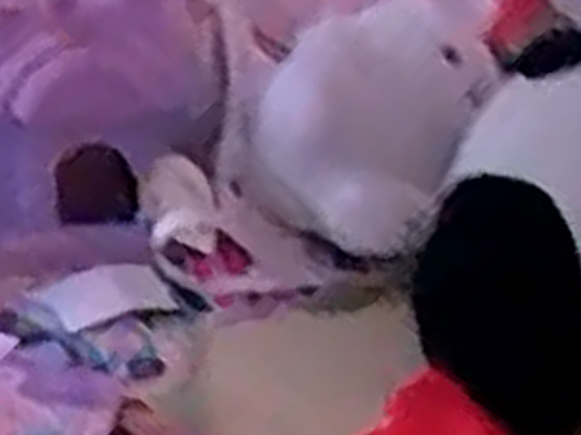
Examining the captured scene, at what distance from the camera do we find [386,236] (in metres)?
0.796

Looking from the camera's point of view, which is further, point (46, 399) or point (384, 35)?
point (384, 35)

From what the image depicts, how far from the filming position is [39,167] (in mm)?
821

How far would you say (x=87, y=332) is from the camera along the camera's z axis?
78.0 centimetres

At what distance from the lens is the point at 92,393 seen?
0.714 meters

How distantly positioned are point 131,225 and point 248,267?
6.7 cm

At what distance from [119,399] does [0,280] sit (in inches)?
4.99

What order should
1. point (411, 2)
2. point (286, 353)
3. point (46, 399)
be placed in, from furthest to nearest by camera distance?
point (411, 2)
point (286, 353)
point (46, 399)

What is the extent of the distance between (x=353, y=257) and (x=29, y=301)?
0.174 metres

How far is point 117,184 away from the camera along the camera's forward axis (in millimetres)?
817

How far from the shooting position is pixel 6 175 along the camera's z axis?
2.674 ft

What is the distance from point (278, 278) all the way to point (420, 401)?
14.1 cm

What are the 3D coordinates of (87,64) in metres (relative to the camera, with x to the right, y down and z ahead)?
(-0.106, -0.080, 0.795)

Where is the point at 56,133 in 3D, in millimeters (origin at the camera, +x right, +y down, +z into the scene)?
(-125, -45, 814)

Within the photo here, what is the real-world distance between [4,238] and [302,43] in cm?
20.3

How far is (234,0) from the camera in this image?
0.954 meters

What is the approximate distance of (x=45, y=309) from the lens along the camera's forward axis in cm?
79.2

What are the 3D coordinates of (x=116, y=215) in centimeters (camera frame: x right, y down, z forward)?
(-9.5, -0.1, 82.1)

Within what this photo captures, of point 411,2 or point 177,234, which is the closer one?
point 177,234

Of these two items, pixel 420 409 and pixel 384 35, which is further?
pixel 384 35

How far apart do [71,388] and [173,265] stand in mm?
123

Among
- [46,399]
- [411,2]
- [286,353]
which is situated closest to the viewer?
[46,399]

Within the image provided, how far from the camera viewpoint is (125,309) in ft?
2.601
